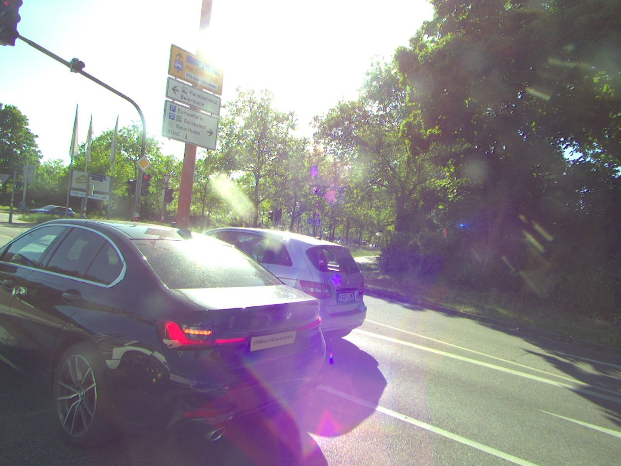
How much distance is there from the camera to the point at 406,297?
41.2 ft

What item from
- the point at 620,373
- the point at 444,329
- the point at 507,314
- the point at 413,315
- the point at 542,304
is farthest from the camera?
the point at 542,304

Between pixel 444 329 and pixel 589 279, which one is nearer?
pixel 444 329

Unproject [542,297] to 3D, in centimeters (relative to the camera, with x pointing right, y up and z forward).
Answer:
(725, -193, 1177)

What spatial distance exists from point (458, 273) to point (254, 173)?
23631mm

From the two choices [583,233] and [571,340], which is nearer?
[571,340]

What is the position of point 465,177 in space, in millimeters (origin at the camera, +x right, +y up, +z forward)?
(4902, 1697, 12070)

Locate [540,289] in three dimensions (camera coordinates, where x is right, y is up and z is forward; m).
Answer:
(7.28, -1.72, 11.93)

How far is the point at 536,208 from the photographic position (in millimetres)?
15346

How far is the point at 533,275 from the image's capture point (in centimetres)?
1252

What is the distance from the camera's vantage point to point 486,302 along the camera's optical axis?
1228cm

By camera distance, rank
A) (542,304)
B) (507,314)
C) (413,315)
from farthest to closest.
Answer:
(542,304)
(507,314)
(413,315)

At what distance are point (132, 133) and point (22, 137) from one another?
25165 mm

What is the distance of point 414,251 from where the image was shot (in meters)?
16.9

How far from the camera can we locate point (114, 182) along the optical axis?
130ft

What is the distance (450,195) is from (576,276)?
4.59m

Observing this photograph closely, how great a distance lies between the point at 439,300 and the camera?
39.9 feet

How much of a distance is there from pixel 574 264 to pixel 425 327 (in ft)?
23.9

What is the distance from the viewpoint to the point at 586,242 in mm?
14460

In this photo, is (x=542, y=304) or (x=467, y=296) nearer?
(x=542, y=304)

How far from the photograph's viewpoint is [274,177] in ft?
129

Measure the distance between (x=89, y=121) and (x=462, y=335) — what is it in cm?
3932

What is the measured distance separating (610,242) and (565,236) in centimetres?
171
